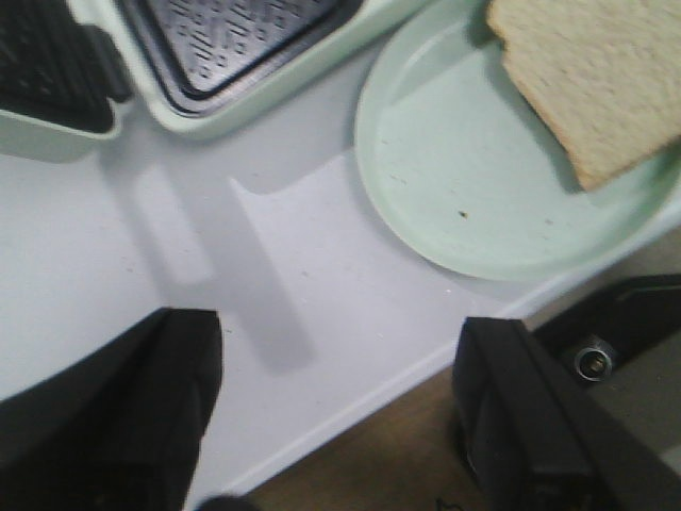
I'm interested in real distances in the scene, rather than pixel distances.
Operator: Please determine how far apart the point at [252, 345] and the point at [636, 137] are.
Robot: 26 cm
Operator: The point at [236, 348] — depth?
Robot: 35 cm
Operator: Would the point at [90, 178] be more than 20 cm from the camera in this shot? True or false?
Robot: True
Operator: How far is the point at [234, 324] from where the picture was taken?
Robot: 35 cm
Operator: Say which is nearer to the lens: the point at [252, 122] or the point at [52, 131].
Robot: The point at [52, 131]
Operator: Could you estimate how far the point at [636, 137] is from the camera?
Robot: 29 cm
